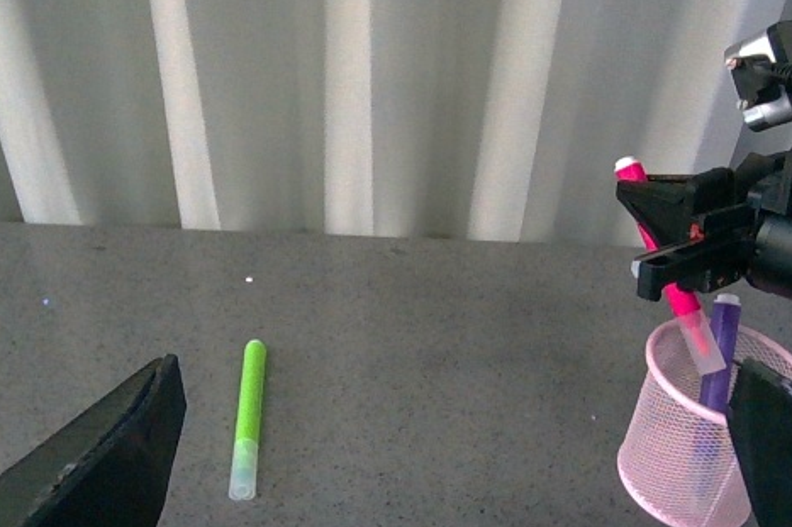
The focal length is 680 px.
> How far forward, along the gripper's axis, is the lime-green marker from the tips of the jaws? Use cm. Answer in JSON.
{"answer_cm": 25.5}
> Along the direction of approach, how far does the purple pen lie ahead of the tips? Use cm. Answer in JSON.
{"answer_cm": 22.5}
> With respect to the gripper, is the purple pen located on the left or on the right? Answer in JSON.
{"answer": "right"}
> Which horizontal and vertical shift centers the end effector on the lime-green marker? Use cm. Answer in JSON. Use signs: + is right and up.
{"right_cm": -10.2, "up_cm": -25.6}
